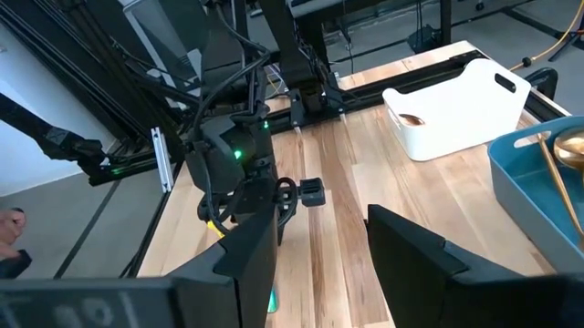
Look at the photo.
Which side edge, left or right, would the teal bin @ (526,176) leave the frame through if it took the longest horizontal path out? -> left
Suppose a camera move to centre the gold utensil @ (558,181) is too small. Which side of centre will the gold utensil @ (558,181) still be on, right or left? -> right
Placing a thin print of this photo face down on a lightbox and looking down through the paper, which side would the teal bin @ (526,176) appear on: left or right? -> left
